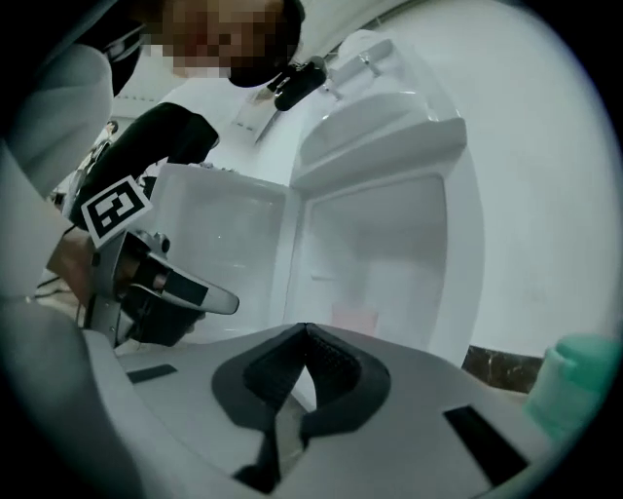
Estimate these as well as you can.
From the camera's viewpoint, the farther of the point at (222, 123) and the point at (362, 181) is the point at (222, 123).
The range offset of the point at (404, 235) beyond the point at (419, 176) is 14.3 cm.
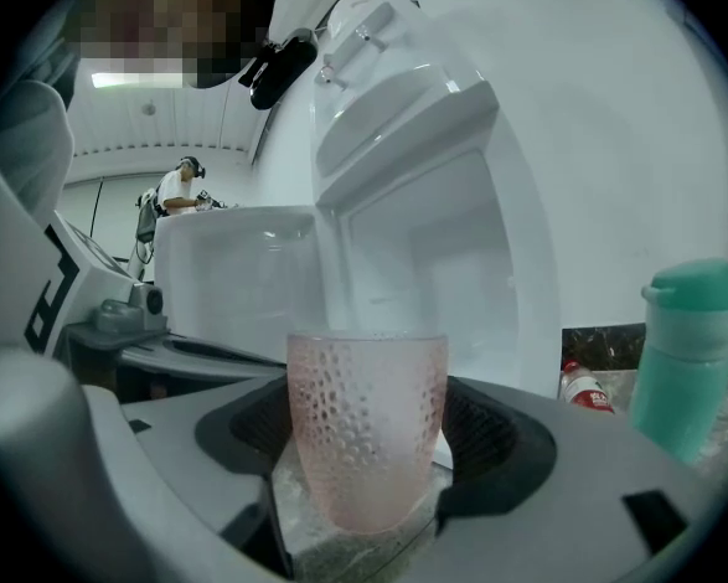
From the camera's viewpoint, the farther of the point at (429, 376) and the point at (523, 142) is the point at (523, 142).
